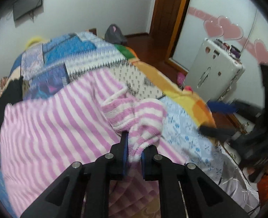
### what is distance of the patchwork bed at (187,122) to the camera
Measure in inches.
~9.7 inches.

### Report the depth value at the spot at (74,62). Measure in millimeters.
~314 millimeters.

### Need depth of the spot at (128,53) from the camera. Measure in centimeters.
~43.1 centimeters.

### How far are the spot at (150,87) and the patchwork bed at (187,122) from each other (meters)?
~0.147 meters.

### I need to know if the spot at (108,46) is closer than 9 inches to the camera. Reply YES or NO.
NO.

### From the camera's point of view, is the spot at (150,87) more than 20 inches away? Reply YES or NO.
NO.

